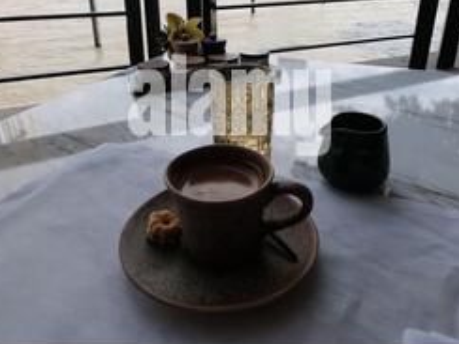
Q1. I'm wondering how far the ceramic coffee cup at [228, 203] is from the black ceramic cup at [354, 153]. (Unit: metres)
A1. Close to 0.163 m.

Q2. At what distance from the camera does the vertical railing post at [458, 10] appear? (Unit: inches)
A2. About 65.0 in from the camera.

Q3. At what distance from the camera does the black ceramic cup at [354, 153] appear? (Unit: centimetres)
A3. The camera is 44.5 cm from the black ceramic cup at [354, 153].

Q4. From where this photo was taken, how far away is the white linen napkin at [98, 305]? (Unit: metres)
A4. About 0.341 m from the camera.

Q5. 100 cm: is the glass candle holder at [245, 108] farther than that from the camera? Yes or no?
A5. no

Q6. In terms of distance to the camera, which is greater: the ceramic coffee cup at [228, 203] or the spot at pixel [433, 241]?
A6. The spot at pixel [433, 241] sits farther back.

